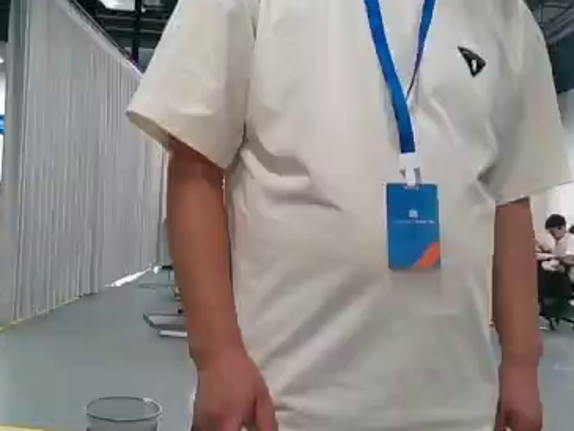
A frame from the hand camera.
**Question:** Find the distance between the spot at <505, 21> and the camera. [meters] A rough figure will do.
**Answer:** 0.75 m

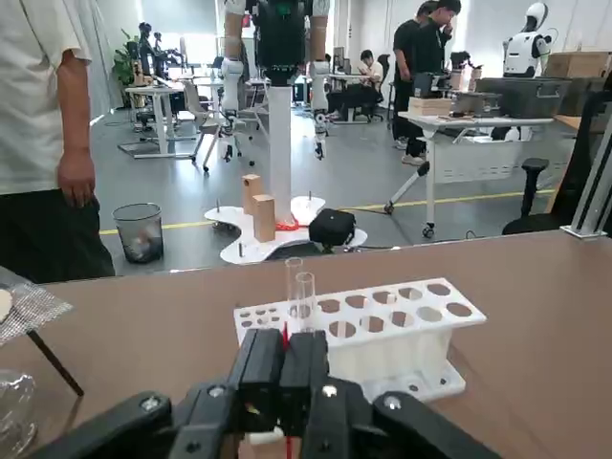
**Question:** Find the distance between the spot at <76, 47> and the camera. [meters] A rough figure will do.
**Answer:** 0.91 m

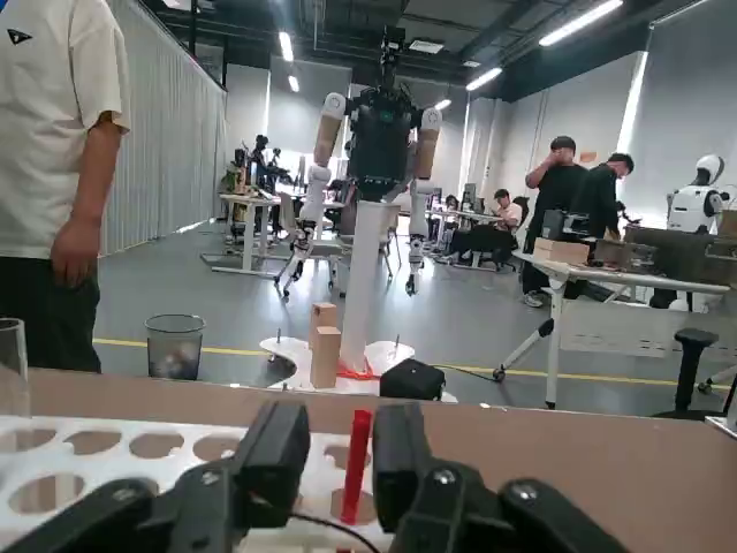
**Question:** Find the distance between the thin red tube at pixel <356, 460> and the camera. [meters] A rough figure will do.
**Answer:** 0.16 m

